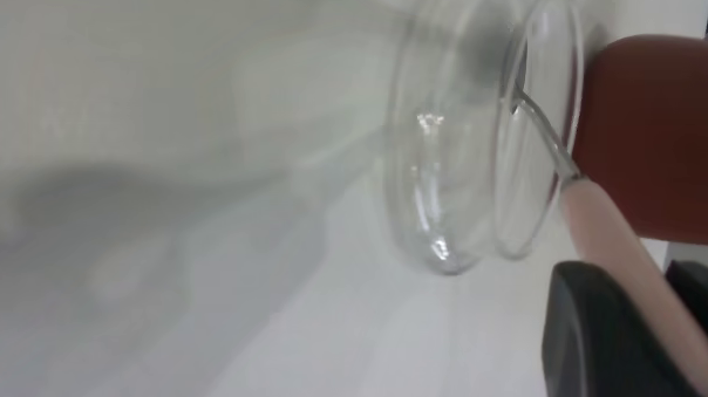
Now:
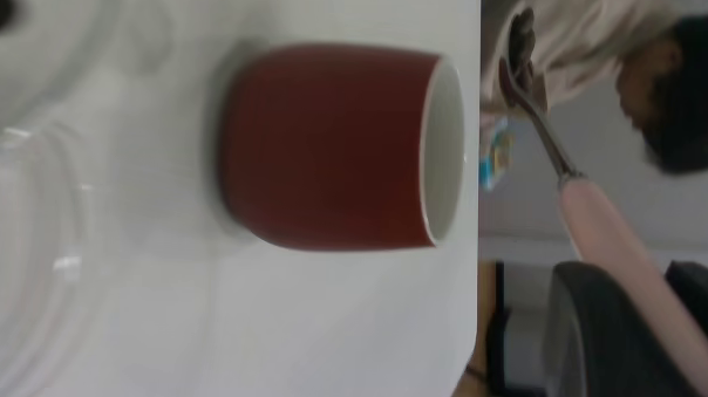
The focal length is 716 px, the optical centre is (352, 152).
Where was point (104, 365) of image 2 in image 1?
[492, 269]
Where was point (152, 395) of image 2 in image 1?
[503, 317]
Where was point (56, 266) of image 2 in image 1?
[495, 161]
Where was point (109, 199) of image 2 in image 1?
[524, 121]
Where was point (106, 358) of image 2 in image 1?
[493, 263]
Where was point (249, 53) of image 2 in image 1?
[600, 38]
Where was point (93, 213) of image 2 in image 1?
[516, 128]
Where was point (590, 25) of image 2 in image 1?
out of view
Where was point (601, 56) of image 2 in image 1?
out of view
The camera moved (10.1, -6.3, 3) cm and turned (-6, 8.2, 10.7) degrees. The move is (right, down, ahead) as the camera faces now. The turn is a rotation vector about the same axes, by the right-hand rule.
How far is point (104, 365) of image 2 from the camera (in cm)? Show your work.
Match in image 1: (492, 269)
Lens distortion: small
With the camera's turn undone = (492, 269) rotated by (6, -8.2, -10.7) degrees = (399, 174)
Shift in x = 399 − 104 = 295 px
Pixels from centre = 399 − 352 = 47 px
Depth = (focal length × move right − pixels from centre × move ahead) ÷ shift = (716 × 10.1 − 47 × 3) ÷ 295 = (7231.6 − 141) ÷ 295 = 7090.6 ÷ 295 = 24.0 cm
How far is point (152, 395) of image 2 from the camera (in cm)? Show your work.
Match in image 1: (503, 317)
Lens distortion: small
With the camera's turn undone = (503, 317) rotated by (6, -8.2, -10.7) degrees = (417, 217)
Shift in x = 417 − 152 = 265 px
Pixels from centre = 417 − 352 = 65 px
Depth = (focal length × move right − pixels from centre × move ahead) ÷ shift = (716 × 10.1 − 65 × 3) ÷ 265 = (7231.6 − 195) ÷ 265 = 7036.6 ÷ 265 = 26.6 cm
